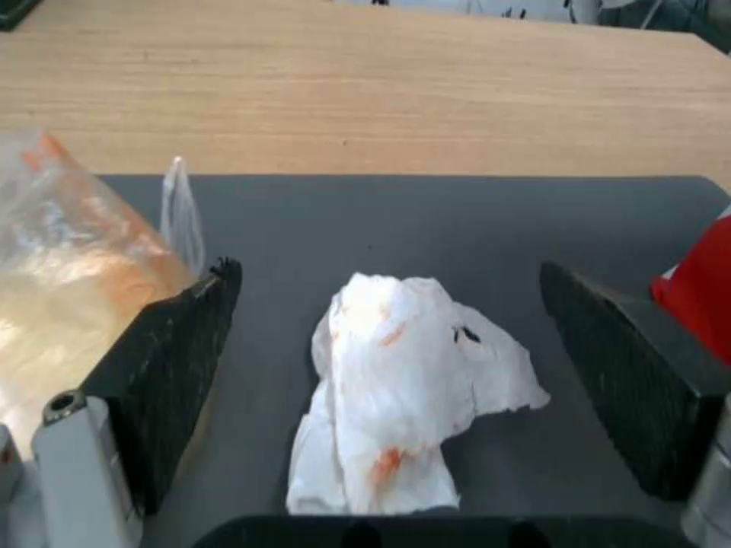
the spot at pixel x=260, y=288 vs the spot at pixel x=112, y=200 farther	The spot at pixel x=260, y=288.
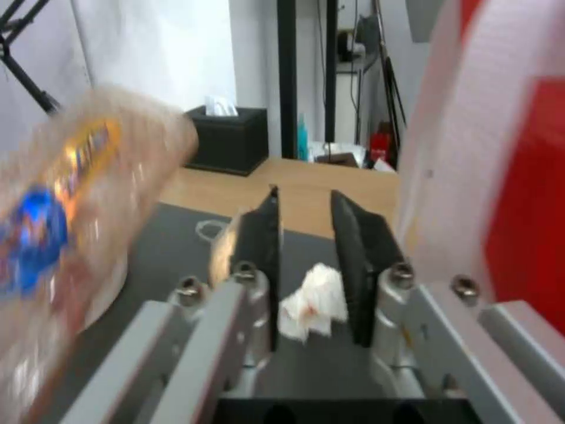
the tissue at x=313, y=300 vs the spot at pixel x=77, y=39 farther	The spot at pixel x=77, y=39.
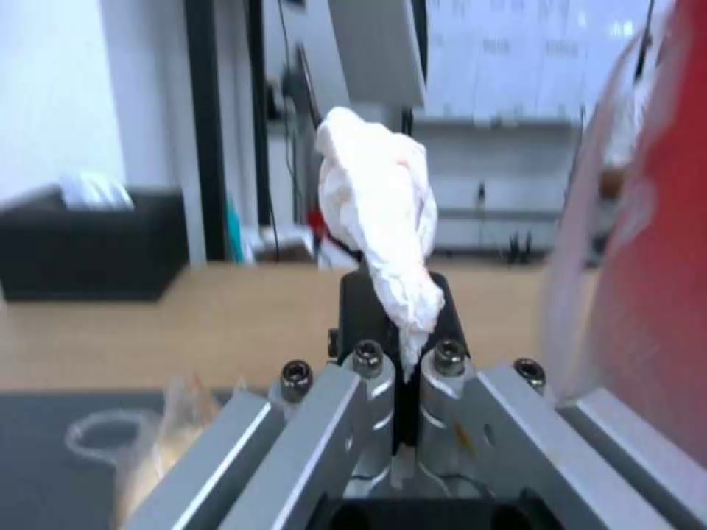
the spot at pixel x=30, y=270 vs the spot at pixel x=36, y=409 farther	The spot at pixel x=30, y=270.
